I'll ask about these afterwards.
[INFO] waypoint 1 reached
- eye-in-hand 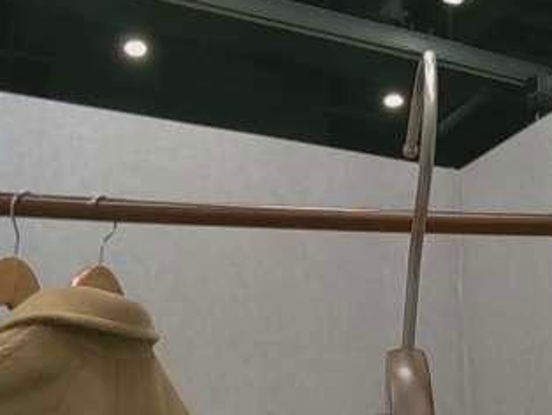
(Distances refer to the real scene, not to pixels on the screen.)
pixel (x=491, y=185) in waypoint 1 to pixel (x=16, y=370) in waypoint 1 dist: 220 centimetres
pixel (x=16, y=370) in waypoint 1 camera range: 51 centimetres
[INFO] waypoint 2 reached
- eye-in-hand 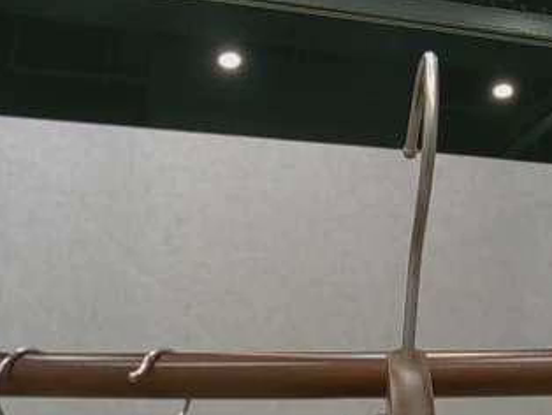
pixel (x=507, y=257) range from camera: 209 centimetres
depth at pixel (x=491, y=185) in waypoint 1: 247 centimetres
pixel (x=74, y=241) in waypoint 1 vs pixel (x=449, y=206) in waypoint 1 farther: pixel (x=449, y=206) in waypoint 1
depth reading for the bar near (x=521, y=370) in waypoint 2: 33 centimetres
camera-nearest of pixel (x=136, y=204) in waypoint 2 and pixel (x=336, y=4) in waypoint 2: pixel (x=136, y=204) in waypoint 2
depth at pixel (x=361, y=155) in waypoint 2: 207 centimetres
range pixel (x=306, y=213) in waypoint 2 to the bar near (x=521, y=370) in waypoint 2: 170 centimetres
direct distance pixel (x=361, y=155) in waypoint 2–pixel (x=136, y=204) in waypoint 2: 66 centimetres
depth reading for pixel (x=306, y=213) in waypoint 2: 203 centimetres
